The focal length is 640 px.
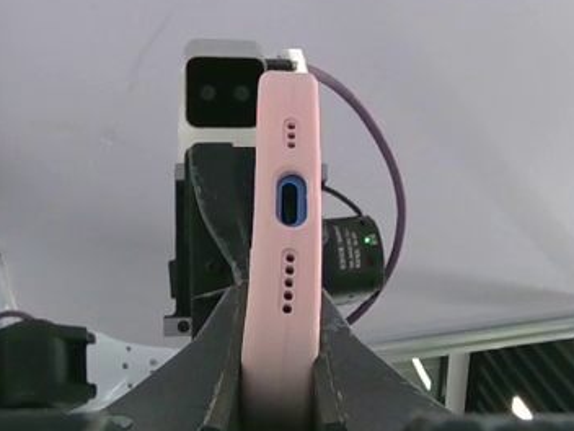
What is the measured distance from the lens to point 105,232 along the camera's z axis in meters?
0.836

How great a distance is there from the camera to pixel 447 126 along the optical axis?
0.840m

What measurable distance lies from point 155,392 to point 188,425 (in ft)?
0.048

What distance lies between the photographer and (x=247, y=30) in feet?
2.473

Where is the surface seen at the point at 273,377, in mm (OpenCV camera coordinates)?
(-2, 26, 101)

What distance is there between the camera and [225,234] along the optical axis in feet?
0.924

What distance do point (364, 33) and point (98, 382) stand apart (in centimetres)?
49.9

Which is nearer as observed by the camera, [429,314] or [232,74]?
[232,74]

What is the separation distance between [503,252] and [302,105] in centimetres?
87.1

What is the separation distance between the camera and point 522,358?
410.7 cm

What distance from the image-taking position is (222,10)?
741 millimetres

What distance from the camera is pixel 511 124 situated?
2.795ft

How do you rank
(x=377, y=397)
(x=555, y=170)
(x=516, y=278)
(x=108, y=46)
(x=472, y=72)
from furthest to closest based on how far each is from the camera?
(x=516, y=278), (x=555, y=170), (x=472, y=72), (x=108, y=46), (x=377, y=397)

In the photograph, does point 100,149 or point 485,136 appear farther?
point 485,136

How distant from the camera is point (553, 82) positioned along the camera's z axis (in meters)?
0.835

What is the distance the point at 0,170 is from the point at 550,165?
723 mm

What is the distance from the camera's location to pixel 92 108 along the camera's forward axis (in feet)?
2.511

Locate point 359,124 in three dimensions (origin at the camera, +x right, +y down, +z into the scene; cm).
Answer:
(9.3, -11.5, 82.0)

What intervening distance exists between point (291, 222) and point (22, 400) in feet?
1.528

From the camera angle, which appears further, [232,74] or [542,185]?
[542,185]

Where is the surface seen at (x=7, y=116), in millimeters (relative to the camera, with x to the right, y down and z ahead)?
(-331, -116, 754)

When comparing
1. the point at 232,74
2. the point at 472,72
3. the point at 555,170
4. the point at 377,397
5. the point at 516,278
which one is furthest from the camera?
the point at 516,278

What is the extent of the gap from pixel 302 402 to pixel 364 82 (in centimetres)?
73.2
